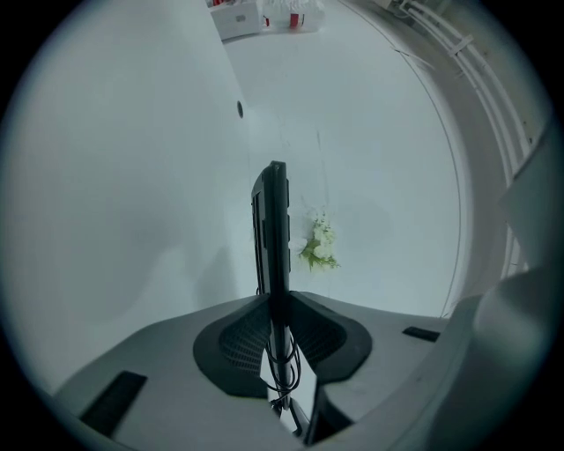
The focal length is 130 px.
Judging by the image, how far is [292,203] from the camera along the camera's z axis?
1.776ft

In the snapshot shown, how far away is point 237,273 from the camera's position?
1.294 feet

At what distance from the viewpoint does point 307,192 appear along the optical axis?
538mm

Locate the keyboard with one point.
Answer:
(275, 238)

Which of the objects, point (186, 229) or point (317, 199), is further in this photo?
point (317, 199)

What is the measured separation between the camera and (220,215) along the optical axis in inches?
12.82

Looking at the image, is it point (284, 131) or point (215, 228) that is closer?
point (215, 228)

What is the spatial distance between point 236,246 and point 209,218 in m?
0.153

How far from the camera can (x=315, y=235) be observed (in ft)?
1.473

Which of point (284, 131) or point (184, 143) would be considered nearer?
point (184, 143)

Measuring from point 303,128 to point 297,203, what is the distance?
1.161ft

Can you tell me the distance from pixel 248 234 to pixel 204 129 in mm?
371

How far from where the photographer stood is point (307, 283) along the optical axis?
1.845 ft

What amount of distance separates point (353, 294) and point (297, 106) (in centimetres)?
96.0

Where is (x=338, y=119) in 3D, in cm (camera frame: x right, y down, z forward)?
(26.9, -51.2, 51.2)

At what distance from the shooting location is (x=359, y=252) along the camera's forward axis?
0.551m

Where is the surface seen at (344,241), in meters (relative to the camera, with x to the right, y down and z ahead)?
(0.267, 0.072, 0.548)

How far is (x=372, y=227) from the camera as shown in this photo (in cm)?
54.3
